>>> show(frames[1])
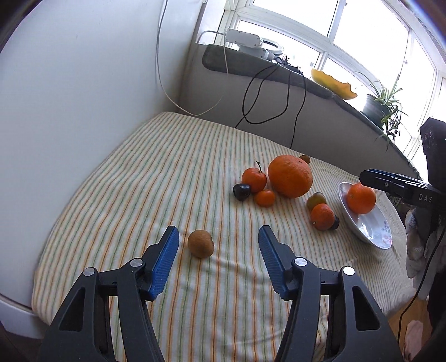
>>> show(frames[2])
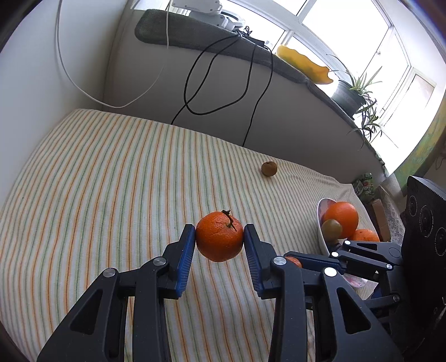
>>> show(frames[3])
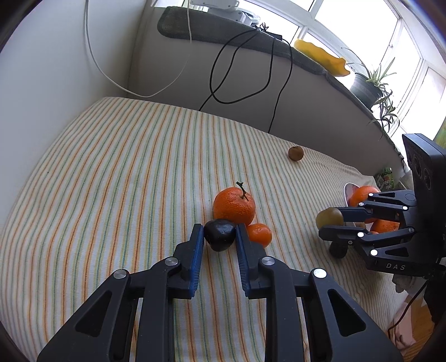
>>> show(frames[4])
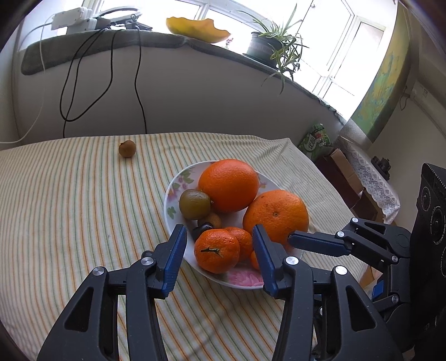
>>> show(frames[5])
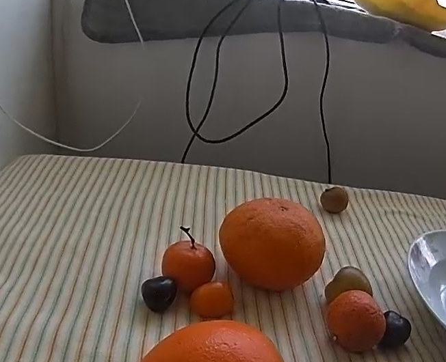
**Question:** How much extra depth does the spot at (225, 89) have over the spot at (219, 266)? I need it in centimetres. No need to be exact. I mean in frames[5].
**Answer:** 24

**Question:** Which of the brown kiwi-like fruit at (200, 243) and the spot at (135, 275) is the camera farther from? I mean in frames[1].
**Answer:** brown kiwi-like fruit at (200, 243)

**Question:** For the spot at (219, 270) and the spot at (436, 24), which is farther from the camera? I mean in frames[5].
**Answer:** spot at (436, 24)

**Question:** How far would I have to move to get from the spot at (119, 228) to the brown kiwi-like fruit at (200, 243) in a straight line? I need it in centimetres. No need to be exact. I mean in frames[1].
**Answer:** 9

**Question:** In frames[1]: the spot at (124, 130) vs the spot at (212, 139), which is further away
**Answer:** spot at (212, 139)

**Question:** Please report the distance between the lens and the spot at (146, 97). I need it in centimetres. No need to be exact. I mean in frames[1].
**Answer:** 28

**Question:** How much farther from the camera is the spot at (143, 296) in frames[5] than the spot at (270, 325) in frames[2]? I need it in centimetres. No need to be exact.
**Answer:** 14

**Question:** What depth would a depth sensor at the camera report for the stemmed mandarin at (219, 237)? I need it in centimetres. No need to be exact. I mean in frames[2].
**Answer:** 11

